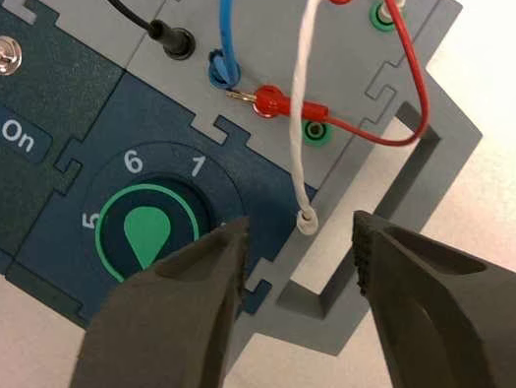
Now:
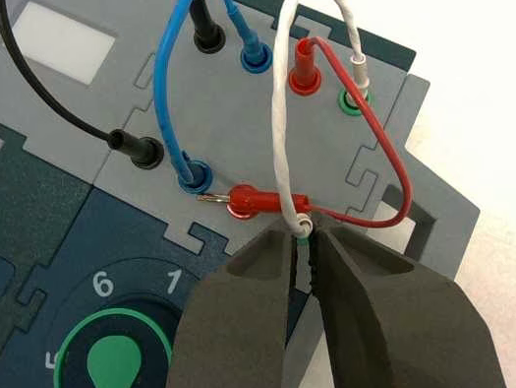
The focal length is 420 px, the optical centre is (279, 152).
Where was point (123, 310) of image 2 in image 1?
[155, 187]
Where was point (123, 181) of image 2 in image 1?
[154, 69]
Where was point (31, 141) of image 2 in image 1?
[63, 18]
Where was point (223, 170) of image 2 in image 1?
[251, 69]
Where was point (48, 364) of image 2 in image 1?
[85, 223]
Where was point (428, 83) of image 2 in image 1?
[460, 6]
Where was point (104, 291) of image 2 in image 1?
[134, 168]
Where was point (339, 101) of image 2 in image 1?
[371, 15]
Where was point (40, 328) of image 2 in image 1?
[77, 193]
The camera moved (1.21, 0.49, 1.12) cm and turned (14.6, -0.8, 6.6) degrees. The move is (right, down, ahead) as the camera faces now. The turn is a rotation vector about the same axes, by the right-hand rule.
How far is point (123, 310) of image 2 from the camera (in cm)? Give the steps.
Same point in image 1: (155, 187)
Lens distortion: small
Corrected for the turn = (155, 187) rotated by (-14.6, 0.8, -6.6) degrees = (166, 314)
Shift in x = 166 - 123 = 43 px
Pixels from centre = 166 - 279 = -113 px
Depth = (focal length * move right - pixels from centre * move ahead) / shift = (420 * 1.21 - (-113) * 1.12) / 43 = (508.2 - (-126.56)) / 43 = 634.76 / 43 = 14.8 cm
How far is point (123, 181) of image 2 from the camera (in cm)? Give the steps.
Same point in image 1: (154, 69)
Lens distortion: small
Corrected for the turn = (154, 69) rotated by (-14.6, 0.8, -6.6) degrees = (160, 191)
Shift in x = 160 - 123 = 37 px
Pixels from centre = 160 - 279 = -119 px
Depth = (focal length * move right - pixels from centre * move ahead) / shift = (420 * 1.21 - (-119) * 1.12) / 37 = (508.2 - (-133.28)) / 37 = 641.48 / 37 = 17.3 cm
